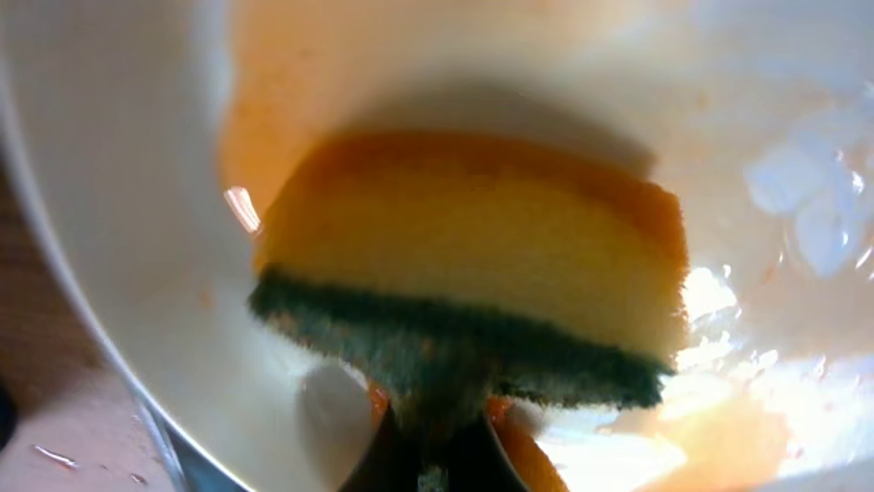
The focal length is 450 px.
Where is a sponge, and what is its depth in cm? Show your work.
Location: (471, 260)
Edges: (465, 419), (471, 134)
Apparent span = sqrt((471 - 465)**2 + (419 - 134)**2) = 285 px
True span ~ 4.3 cm
Distance from the camera = focal length * true span / apparent span = 450 * 4.3 / 285 = 6.8 cm
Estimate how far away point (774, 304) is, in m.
0.076
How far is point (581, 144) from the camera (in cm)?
6.7
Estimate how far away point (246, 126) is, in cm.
7.2
